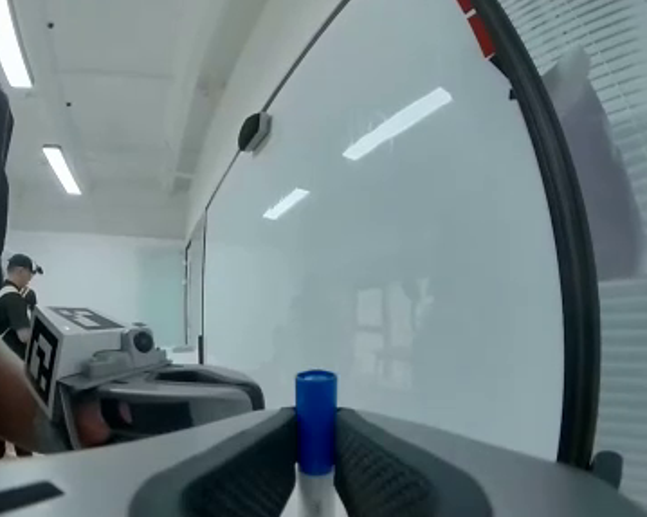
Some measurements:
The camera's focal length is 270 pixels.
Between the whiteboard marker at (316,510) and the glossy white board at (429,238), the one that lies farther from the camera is the glossy white board.
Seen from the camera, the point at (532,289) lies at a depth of 159 mm.
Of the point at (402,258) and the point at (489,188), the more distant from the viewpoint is the point at (402,258).
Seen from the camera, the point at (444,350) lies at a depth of 213 mm.
